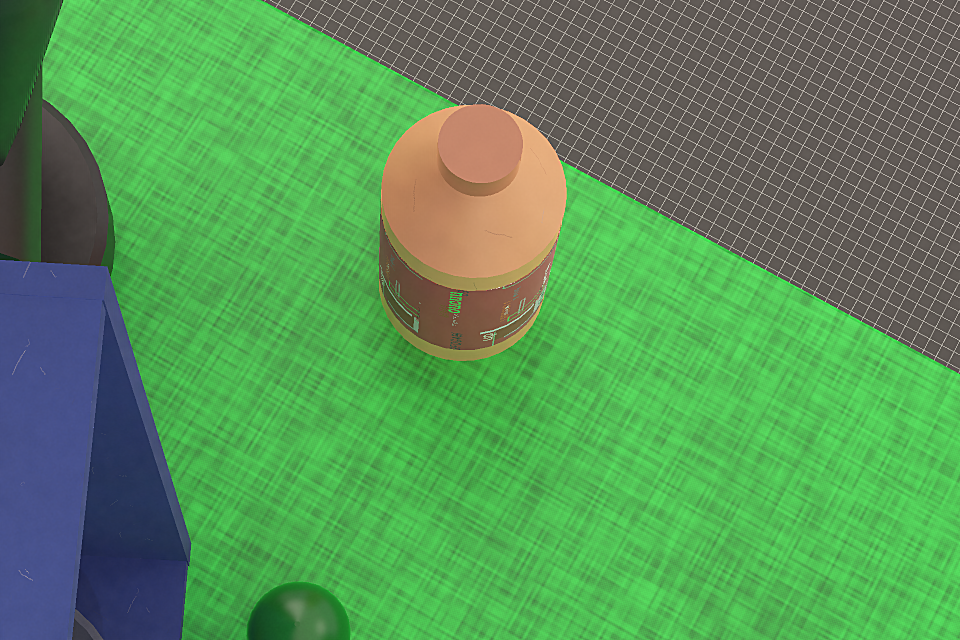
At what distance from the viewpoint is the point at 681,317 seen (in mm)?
954

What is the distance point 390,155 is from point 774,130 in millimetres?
832

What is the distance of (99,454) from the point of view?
752 millimetres

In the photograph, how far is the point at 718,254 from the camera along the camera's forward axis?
964mm

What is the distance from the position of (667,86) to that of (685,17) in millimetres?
57

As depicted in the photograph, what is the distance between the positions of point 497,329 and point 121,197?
17.1 centimetres

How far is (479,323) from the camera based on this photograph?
35.32 inches

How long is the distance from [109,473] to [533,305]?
21.1 cm

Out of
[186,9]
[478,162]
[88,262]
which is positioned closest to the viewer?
[478,162]

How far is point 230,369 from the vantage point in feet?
3.08

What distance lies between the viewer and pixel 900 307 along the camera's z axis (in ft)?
5.29

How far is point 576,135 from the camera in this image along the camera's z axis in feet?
5.38

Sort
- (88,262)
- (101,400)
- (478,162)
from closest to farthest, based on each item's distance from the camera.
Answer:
(101,400) < (478,162) < (88,262)

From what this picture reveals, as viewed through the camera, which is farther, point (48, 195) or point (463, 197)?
point (48, 195)

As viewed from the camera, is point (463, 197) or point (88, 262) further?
point (88, 262)

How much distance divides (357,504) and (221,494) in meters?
0.05

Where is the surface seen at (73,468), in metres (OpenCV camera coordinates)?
(-0.103, 0.038, 0.586)

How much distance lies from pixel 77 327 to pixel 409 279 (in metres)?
0.29

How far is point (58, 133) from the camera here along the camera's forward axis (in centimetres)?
92.8

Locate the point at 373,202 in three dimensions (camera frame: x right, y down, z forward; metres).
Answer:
(-0.044, -0.049, 0.963)

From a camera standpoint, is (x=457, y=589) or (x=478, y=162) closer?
(x=478, y=162)

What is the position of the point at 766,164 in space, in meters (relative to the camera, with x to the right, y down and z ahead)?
(0.203, -0.110, 1.642)

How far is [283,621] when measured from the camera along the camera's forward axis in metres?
0.87
